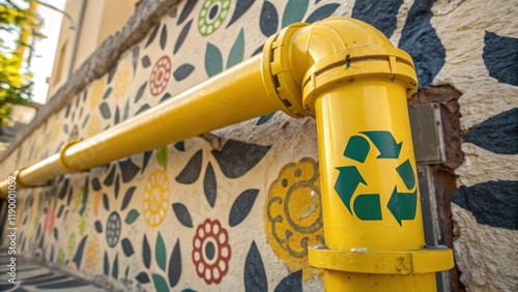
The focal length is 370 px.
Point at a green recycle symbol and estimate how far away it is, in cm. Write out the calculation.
Location: (355, 178)
Opposite edges: (358, 135), (400, 225)
Size in the image = sqrt((400 - 358)^2 + (225 - 135)^2) = 99 px
Actual size: about 14.9 cm
Distance = focal length * actual size / size in the image = 370 * 14.9 / 99 = 55.7 cm
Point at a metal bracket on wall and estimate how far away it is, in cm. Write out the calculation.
Location: (428, 134)
Opposite edges: (425, 105), (431, 164)
Size in the image = sqrt((431 - 425)^2 + (164 - 105)^2) = 59 px
Actual size: about 11.4 cm
Distance = focal length * actual size / size in the image = 370 * 11.4 / 59 = 71.5 cm
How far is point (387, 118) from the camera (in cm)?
57.6
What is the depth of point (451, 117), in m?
0.704
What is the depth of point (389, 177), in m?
0.548
